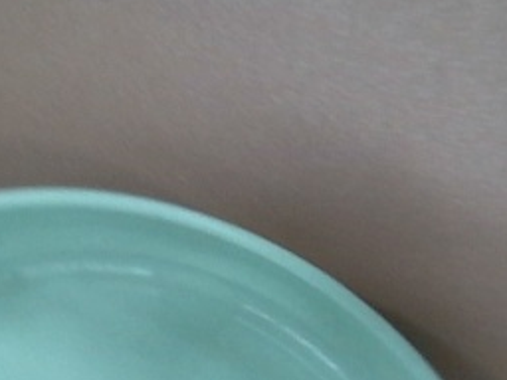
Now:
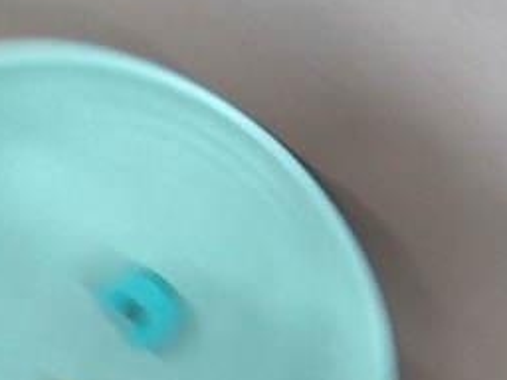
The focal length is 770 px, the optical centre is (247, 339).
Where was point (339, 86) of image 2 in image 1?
[383, 193]
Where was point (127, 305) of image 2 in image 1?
out of view
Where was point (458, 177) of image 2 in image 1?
out of view
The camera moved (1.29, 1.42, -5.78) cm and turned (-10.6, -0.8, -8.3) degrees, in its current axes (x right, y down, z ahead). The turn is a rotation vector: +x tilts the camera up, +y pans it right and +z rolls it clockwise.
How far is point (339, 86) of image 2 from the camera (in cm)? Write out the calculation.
In image 1: (383, 193)
Lens distortion: small
With the camera's turn undone = (383, 193) rotated by (10.6, 0.8, 8.3) degrees = (433, 62)
Parallax in x = 433 - 339 = 94 px
Pixels from centre = 433 - 247 = 186 px
Depth = (focal length · move right - pixels from centre · move ahead) / parallax = (770 · 1.29 - 186 · (-5.78)) / 94 = (993.3 - (-1075.08)) / 94 = 2068.38 / 94 = 22.0 cm
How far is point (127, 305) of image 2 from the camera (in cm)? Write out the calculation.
In image 1: out of view, so can't triangulate
Estimated depth ≈ 24.8 cm
